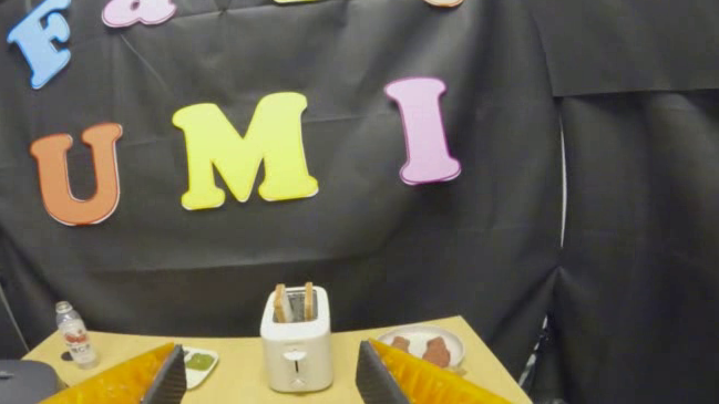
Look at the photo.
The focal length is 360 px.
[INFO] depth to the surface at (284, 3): 83.9 cm
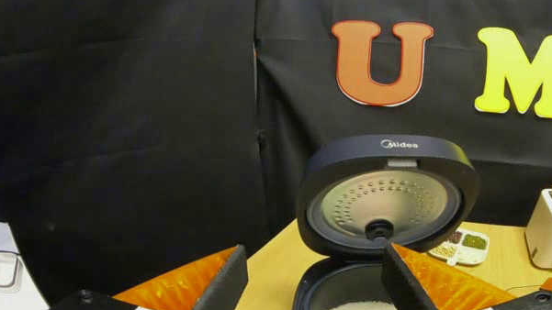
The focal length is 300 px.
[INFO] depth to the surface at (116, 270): 74.1 cm
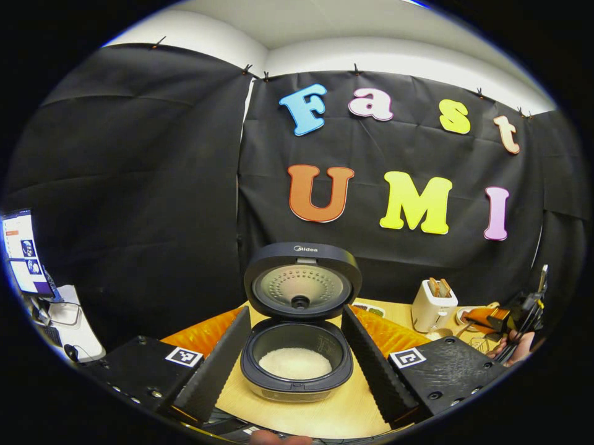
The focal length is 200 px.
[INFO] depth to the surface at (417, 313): 54.5 cm
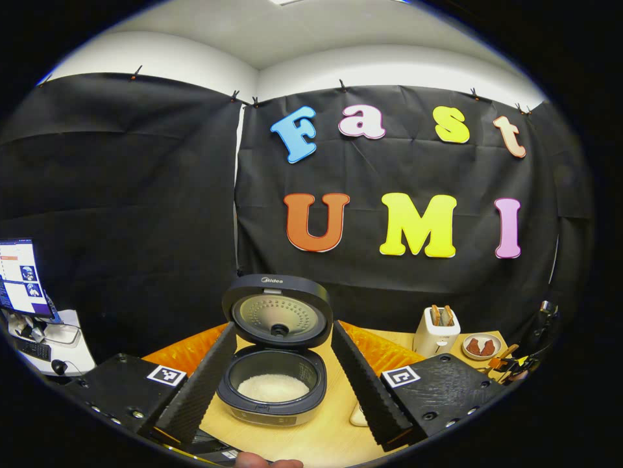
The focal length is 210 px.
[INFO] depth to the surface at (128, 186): 56.8 cm
